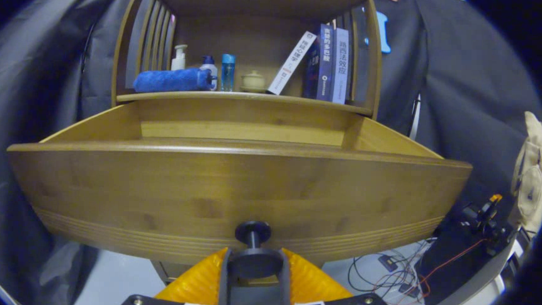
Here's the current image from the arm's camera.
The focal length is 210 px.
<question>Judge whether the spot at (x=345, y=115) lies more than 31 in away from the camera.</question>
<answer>No</answer>
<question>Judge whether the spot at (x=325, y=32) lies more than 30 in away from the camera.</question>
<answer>No</answer>
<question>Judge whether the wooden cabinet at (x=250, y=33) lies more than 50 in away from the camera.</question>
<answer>No</answer>
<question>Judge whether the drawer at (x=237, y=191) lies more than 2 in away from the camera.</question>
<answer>Yes</answer>
